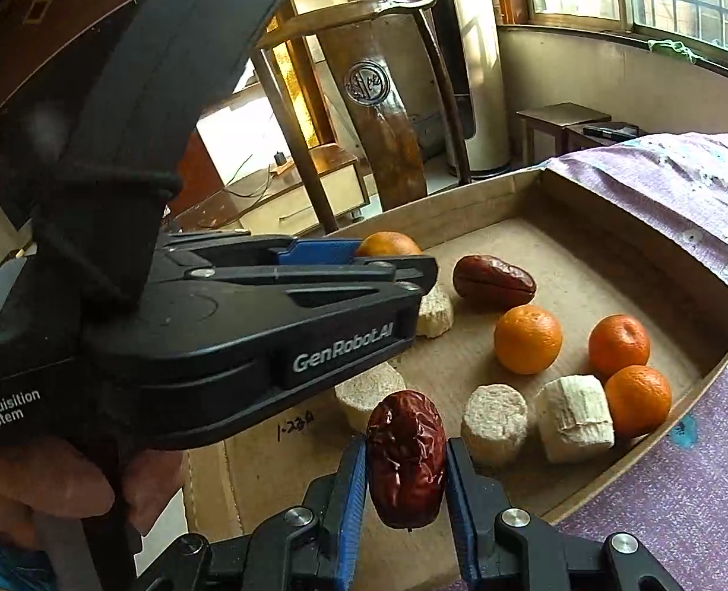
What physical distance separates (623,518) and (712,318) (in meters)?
0.138

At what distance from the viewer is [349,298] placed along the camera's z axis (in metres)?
0.093

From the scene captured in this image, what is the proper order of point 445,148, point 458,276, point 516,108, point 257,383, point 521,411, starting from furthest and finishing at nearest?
point 445,148 → point 516,108 → point 458,276 → point 521,411 → point 257,383

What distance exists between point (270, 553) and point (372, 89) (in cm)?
78.4

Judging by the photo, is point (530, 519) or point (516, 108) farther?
point (516, 108)

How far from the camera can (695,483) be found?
0.335 feet

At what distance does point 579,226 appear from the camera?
243 mm

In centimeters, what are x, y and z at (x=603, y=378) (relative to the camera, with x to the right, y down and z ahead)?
(12.2, 3.9, 15.4)

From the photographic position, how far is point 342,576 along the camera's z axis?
0.058m

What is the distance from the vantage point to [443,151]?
2029 mm

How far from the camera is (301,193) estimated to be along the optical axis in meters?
1.625

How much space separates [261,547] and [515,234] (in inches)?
10.32

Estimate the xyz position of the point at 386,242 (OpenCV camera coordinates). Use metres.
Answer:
(0.010, -0.025, 0.170)

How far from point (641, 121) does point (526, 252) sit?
1462 millimetres

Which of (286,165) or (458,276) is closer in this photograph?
(458,276)

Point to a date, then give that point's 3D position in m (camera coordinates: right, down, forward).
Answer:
(407,458), at (0.012, 0.047, 0.098)

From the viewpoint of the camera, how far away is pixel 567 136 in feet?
3.753

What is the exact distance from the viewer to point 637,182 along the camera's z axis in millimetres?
282
